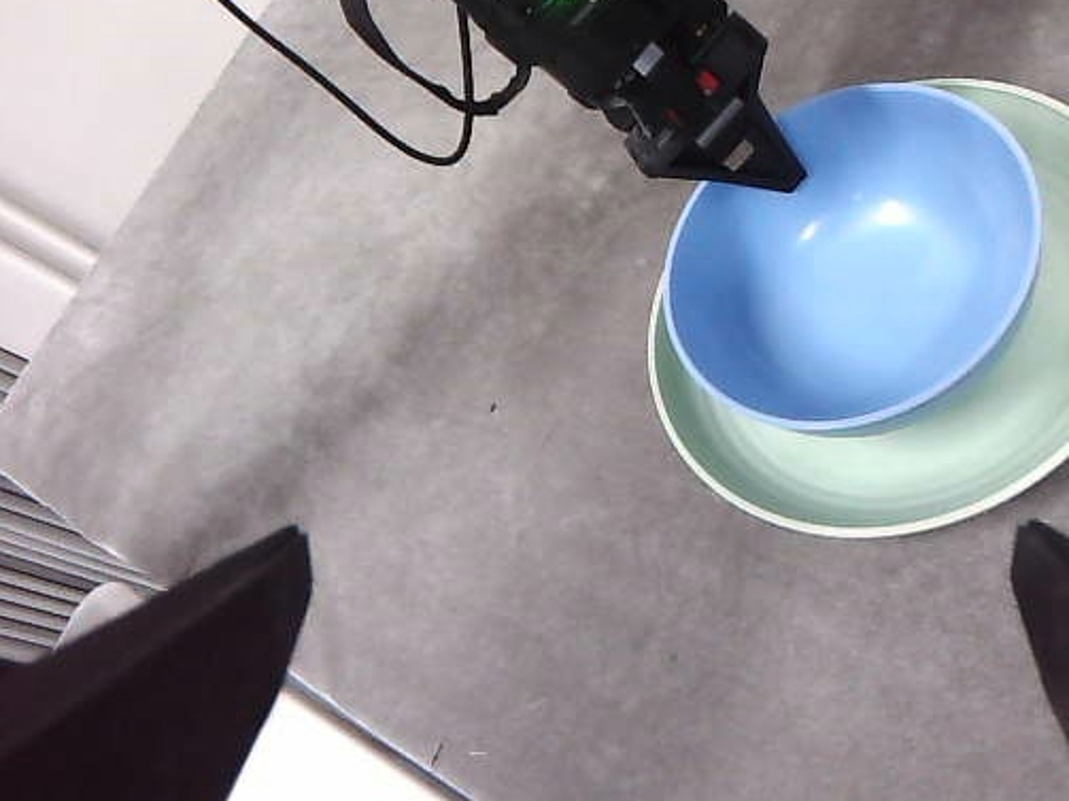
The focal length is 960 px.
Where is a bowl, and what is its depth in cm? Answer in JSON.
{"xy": [829, 304], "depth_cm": 39.3}
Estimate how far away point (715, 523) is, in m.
0.386
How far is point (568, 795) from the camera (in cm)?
36.2
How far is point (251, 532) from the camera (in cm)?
52.4
